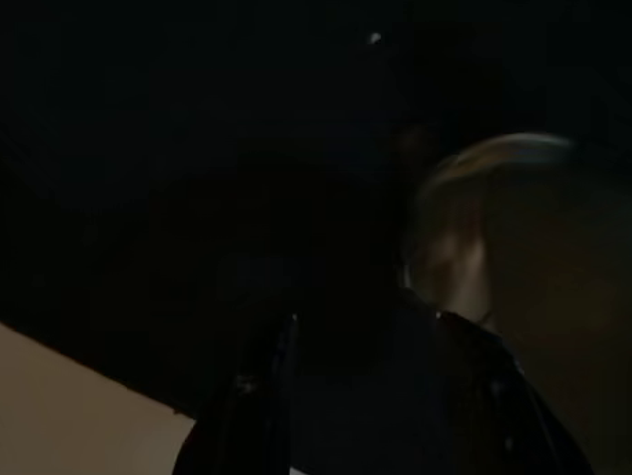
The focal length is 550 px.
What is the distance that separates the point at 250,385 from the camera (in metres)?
0.080

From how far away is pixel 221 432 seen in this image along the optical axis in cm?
7.2

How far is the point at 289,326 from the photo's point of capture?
10.2 cm

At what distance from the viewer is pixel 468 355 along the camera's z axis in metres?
0.088
